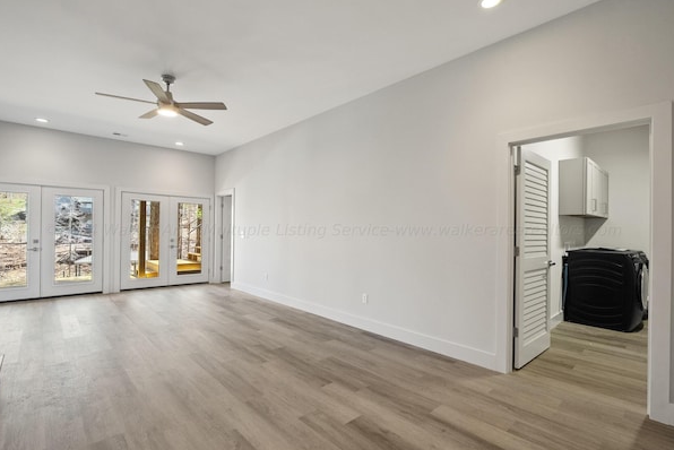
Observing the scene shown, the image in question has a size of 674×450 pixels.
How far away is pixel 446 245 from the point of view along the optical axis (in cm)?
335

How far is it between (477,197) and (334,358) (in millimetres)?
2144

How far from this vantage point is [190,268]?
740 centimetres

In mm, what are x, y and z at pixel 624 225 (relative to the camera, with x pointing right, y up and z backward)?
(4603, -12, -5186)

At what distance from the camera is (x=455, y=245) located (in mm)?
3285

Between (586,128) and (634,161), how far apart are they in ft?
12.4

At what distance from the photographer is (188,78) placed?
12.5ft

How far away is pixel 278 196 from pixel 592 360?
4727 millimetres

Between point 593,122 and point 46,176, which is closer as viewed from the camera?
point 593,122

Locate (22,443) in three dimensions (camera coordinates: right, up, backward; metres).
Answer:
(-1.90, -1.32, -1.87)

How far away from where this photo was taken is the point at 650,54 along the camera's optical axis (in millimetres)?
2278

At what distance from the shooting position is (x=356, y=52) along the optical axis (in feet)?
10.7

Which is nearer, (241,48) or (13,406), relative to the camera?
(13,406)

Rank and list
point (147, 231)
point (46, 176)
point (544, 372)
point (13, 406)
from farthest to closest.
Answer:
point (147, 231), point (46, 176), point (544, 372), point (13, 406)

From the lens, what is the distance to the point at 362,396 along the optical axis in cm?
248

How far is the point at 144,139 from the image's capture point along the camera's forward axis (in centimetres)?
639

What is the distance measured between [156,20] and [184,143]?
4185 millimetres

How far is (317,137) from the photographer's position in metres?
4.94

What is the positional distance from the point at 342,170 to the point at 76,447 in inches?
147

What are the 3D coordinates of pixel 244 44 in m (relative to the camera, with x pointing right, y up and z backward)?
(-0.90, 1.75, -3.12)

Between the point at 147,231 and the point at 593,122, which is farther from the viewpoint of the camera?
the point at 147,231

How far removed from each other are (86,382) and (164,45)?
3.14 meters

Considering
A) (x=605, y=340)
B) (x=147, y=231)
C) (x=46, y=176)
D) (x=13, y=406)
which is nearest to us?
(x=13, y=406)
